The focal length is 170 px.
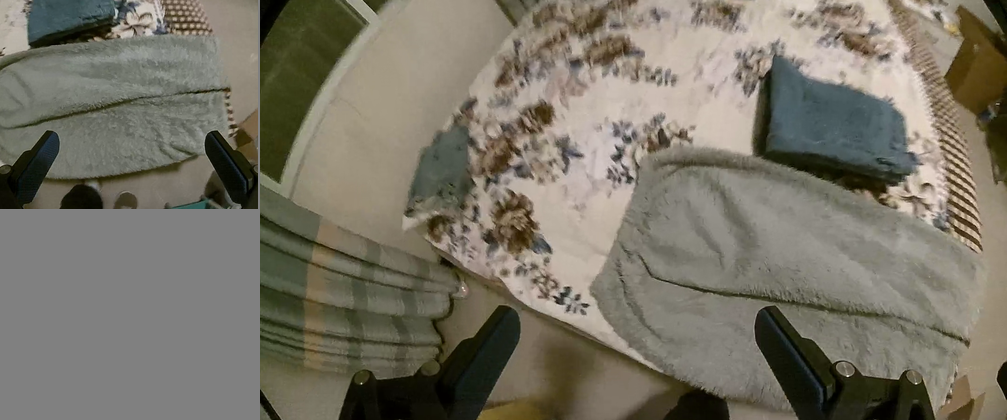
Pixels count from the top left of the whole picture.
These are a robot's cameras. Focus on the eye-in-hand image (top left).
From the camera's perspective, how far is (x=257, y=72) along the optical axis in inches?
50.10

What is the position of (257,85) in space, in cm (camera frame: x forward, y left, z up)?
(124.6, -112.6, 13.2)

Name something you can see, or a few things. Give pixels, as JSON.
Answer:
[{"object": "fluffy grey towel", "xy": [104, 93]}, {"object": "folded blue towel", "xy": [74, 9]}]

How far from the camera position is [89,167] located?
549 mm

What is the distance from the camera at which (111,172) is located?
0.543 m

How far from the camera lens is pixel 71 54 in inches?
22.90

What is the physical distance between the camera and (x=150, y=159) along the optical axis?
1.794 ft

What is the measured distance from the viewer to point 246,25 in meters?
1.387

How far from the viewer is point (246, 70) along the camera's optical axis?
4.190 feet

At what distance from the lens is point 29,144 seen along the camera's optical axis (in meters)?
0.556
